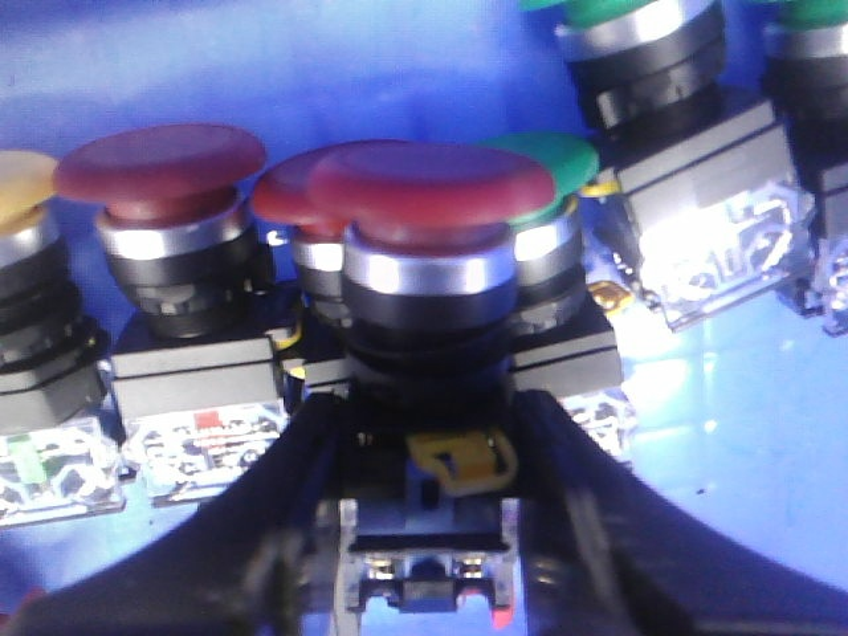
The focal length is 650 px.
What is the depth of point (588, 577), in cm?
7.5
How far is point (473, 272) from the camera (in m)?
0.095
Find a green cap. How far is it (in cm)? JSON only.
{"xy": [563, 159], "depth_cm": 12.5}
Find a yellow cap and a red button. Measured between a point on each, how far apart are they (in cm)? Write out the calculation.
Yellow cap: at (16, 186), depth: about 11.9 cm
Red button: at (431, 186), depth: about 9.0 cm
Difference across the image: about 7.5 cm
Depth difference = 11.9 - 9.0 = 2.9 cm
Straight-line distance = sqrt(difference across the image^2 + depth difference^2) = sqrt(7.5^2 + 2.9^2) = 8.0 cm
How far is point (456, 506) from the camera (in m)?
0.105
